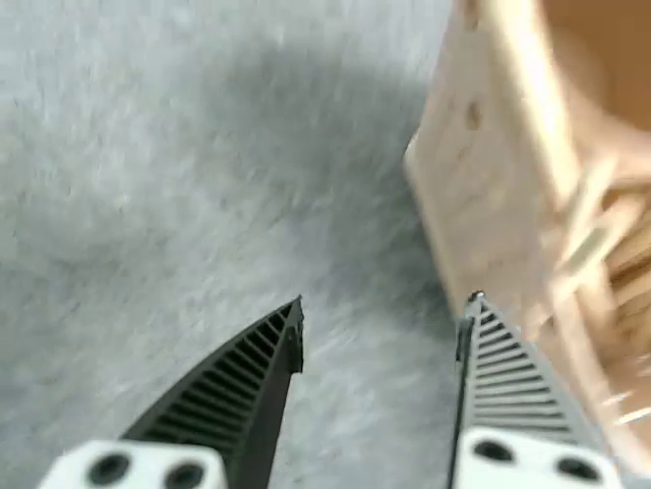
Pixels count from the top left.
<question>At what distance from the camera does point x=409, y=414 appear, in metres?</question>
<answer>It's 0.263 metres away.</answer>
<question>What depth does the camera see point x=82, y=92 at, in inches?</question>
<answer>Maybe 11.8 inches.</answer>
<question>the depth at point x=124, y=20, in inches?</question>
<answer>I'd estimate 11.9 inches.</answer>
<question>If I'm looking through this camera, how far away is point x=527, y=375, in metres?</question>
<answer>About 0.093 metres.</answer>
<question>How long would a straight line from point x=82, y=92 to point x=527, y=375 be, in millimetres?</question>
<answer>About 314 millimetres apart.</answer>
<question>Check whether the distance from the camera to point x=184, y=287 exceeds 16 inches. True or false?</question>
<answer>False.</answer>
